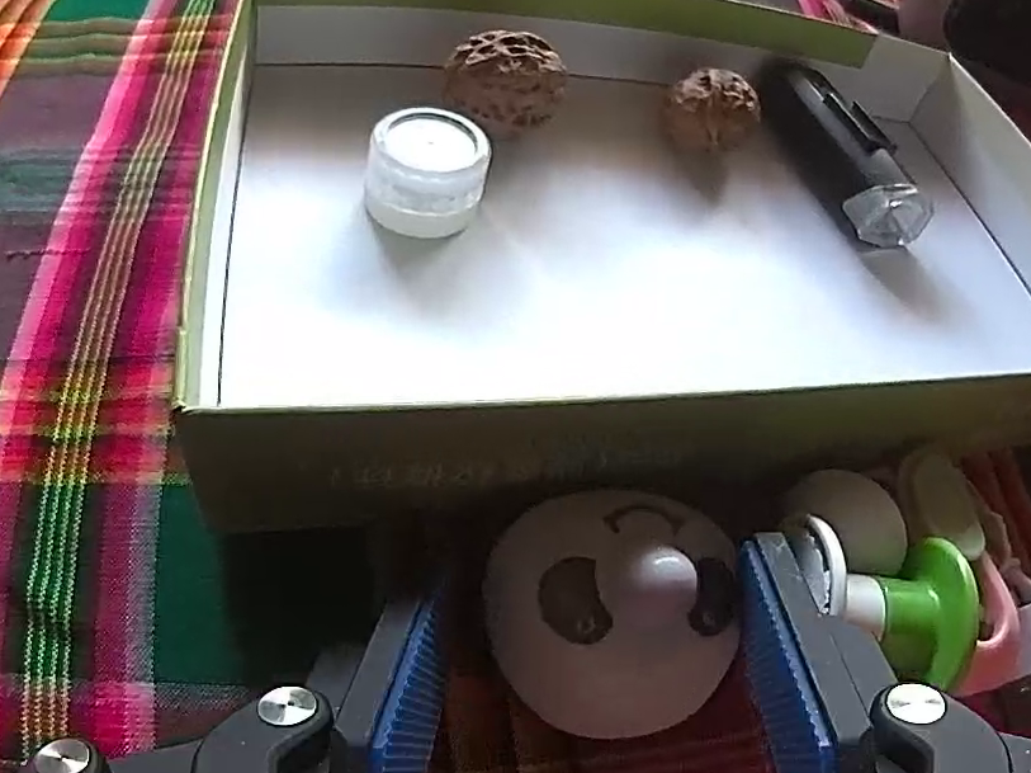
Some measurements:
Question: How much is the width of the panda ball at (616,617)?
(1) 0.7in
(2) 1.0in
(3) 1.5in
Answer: (3)

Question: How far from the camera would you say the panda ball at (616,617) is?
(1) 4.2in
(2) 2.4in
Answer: (1)

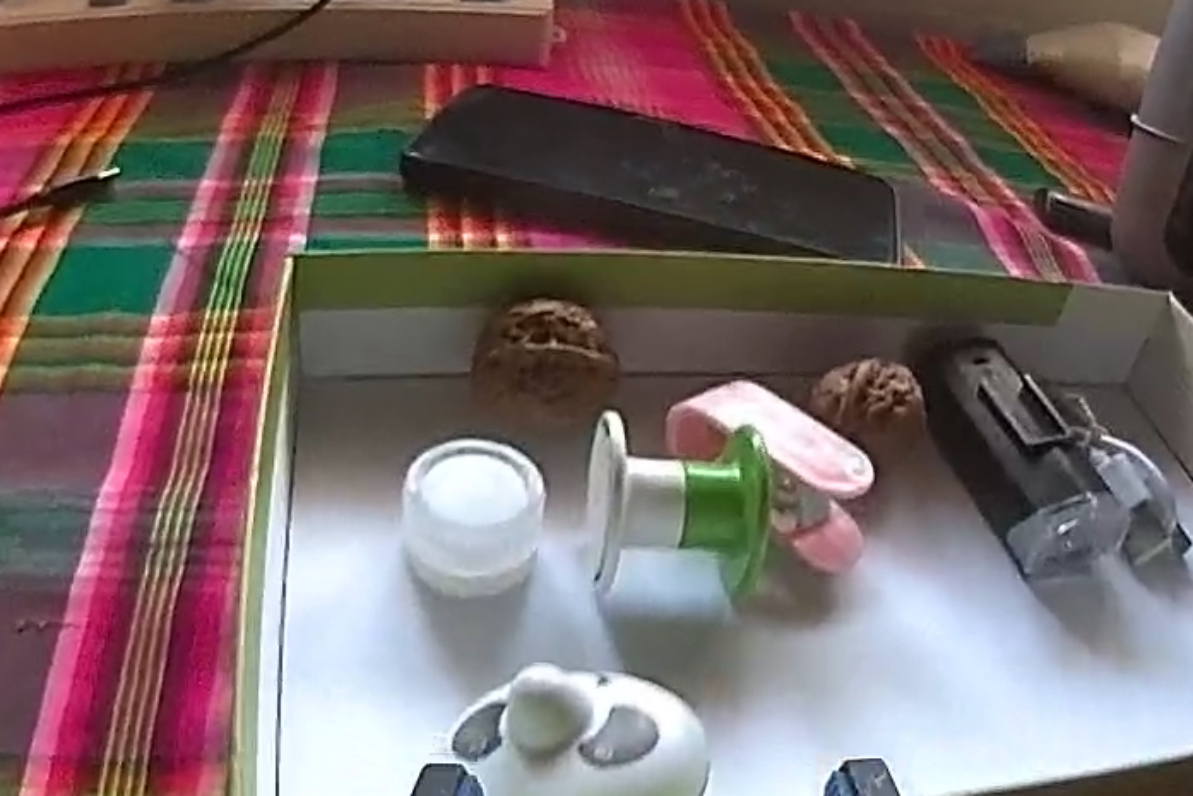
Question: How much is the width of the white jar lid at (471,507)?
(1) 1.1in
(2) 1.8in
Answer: (1)

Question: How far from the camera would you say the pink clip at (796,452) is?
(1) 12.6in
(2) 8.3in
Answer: (2)

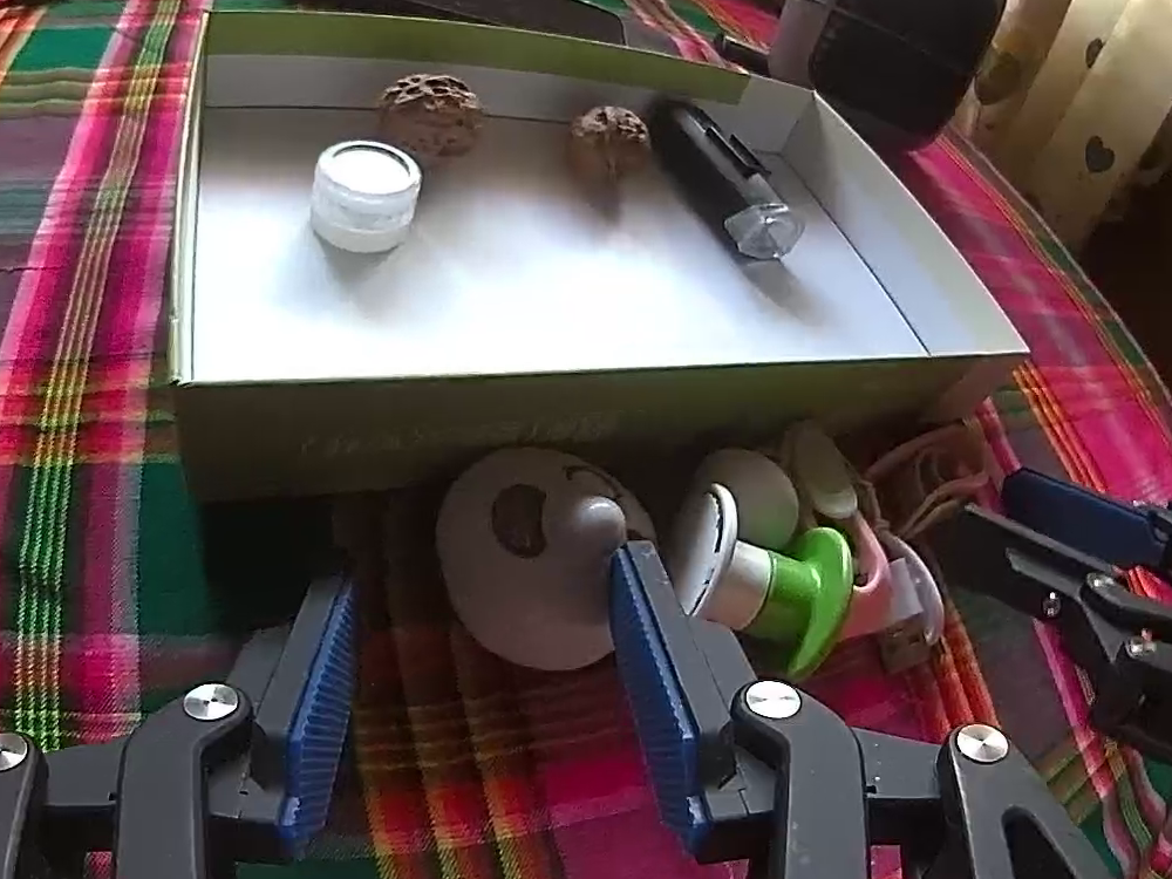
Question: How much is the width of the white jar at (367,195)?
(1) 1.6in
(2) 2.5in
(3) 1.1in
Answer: (3)

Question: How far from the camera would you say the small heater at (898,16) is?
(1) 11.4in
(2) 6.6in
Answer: (1)

